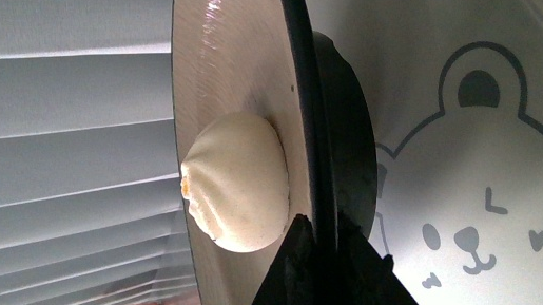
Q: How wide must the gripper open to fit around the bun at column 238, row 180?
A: 4.2 cm
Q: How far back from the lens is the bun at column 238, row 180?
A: 15.6 cm
